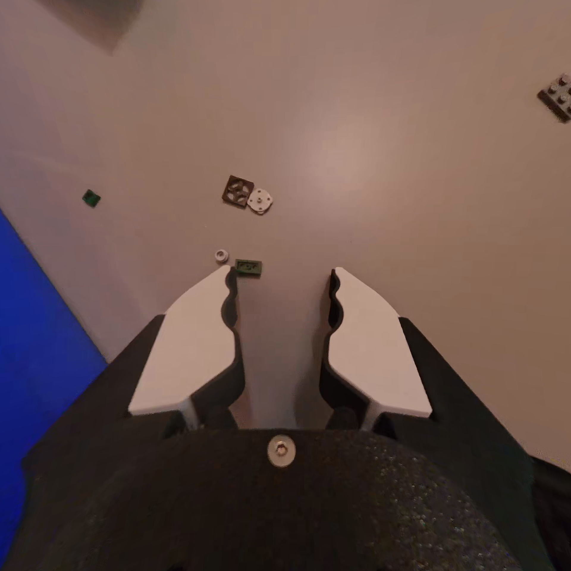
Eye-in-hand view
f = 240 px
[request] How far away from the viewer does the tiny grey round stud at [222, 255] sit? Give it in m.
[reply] I'd say 0.153 m.
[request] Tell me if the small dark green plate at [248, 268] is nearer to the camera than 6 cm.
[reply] No
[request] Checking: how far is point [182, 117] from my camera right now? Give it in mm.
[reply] The depth is 159 mm.
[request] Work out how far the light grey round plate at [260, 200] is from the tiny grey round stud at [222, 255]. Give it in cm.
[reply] It comes to 4.2 cm.
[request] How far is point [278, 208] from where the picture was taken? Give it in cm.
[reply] 15.3 cm, roughly.
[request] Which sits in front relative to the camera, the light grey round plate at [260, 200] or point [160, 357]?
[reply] Point [160, 357] sits closer.
